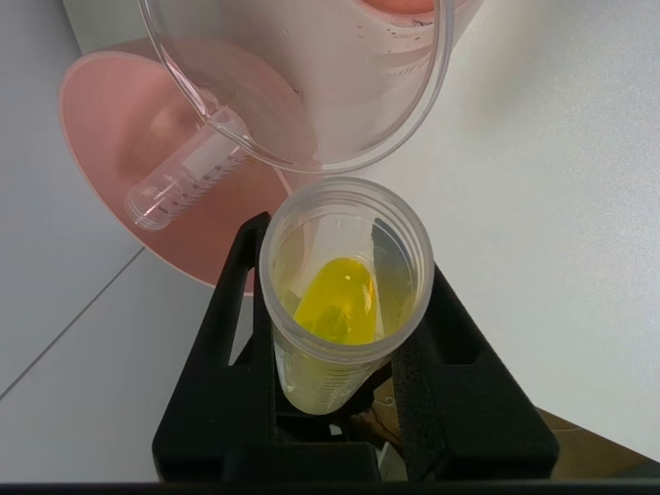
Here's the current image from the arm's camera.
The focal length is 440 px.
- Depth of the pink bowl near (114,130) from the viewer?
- about 24.6 cm
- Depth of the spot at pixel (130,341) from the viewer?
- about 46.2 cm
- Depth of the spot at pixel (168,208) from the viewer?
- about 25.6 cm
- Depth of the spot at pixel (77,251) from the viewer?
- about 34.8 cm
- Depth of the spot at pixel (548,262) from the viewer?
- about 25.6 cm
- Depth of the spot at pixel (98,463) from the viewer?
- about 47.1 cm
